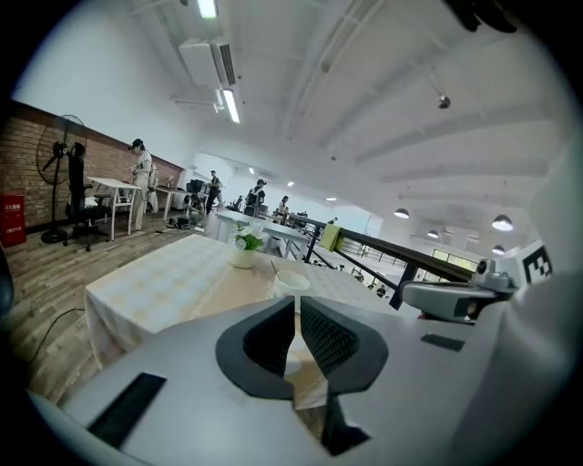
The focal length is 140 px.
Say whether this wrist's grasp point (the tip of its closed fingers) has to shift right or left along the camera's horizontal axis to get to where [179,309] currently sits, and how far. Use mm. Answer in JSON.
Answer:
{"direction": "left", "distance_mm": 242}

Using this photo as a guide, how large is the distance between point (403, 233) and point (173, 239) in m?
7.986

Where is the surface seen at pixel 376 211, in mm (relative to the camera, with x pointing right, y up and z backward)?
(3350, 829, -4953)

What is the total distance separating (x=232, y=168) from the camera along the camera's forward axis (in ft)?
18.118

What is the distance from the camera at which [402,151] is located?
276.7 centimetres

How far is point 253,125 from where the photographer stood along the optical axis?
11.733 feet

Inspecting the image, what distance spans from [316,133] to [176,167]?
426.3cm

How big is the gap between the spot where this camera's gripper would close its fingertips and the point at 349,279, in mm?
736

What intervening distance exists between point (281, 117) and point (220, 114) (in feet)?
5.945

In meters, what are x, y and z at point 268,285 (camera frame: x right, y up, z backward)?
(-0.082, -0.180, -0.443)

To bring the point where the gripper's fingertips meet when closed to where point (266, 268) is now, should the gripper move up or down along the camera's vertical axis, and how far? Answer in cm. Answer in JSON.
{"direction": "down", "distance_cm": 9.8}

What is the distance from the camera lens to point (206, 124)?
11.161ft

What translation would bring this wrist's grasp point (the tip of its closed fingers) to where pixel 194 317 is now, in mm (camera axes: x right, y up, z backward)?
(-207, -119, -107)

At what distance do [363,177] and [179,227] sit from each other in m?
5.785

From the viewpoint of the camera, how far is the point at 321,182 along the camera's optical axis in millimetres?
4518

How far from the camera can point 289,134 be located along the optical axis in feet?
11.924

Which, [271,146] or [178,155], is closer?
[178,155]

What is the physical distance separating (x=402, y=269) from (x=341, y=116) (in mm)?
6974

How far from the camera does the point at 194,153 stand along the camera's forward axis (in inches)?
141.48

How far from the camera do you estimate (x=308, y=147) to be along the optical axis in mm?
4109

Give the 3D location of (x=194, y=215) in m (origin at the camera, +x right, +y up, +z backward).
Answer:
(-2.642, 0.461, -3.225)

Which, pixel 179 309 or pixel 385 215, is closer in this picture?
pixel 179 309

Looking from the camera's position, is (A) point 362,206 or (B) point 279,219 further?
(A) point 362,206

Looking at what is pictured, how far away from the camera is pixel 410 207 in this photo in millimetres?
4914

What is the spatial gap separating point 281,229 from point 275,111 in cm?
325.1

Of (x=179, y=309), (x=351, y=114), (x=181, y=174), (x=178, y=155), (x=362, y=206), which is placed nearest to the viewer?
(x=179, y=309)

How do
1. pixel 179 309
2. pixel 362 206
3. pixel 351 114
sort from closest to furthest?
pixel 179 309
pixel 351 114
pixel 362 206
